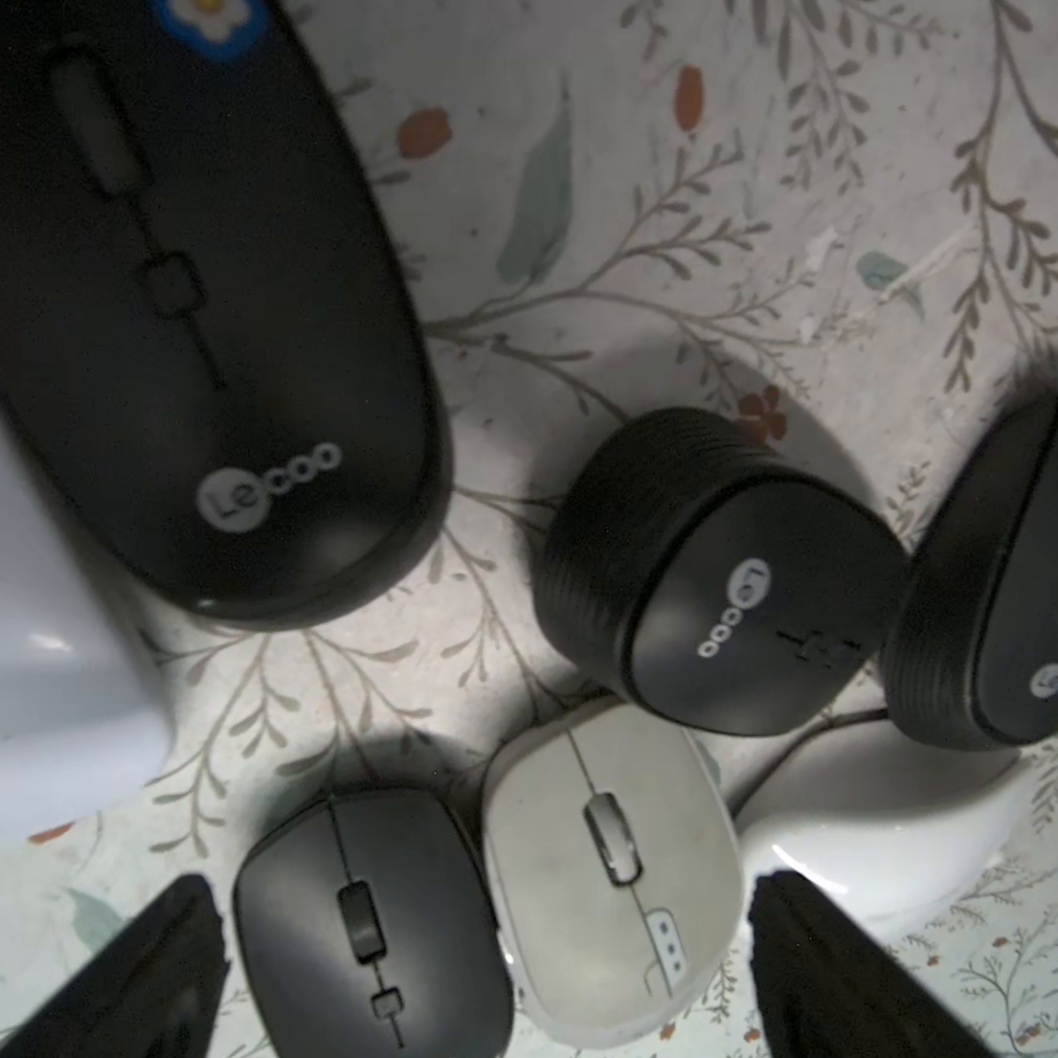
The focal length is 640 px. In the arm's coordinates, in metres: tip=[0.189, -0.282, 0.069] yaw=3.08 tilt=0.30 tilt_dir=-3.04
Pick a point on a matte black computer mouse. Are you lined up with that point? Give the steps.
Matte black computer mouse: pixel (1032, 558)
Spot straight below the gripper: (404, 668)
Error right in the image ~ 0.149 m
Error up in the image ~ 0.017 m
Image right, in the arm's axes = (cos(yaw), sin(yaw)) = (cos(3.08), sin(3.08)) = (-0.998, 0.062)
Image up, in the arm's axes = (-sin(yaw), cos(yaw)) = (-0.062, -0.998)
Move = error right * image right + error up * image up = 0.149 * (-0.998, 0.062) + 0.017 * (-0.062, -0.998) = (-0.150, -0.008) m
New position = tip + move = (0.189, -0.282) + (-0.150, -0.008) = (0.039, -0.290) m
Length of the move = sqrt((-0.150)**2 + (-0.008)**2) = 0.150 m
Lined up (within 0.02 m)? 0.150 >= 0.02, so no
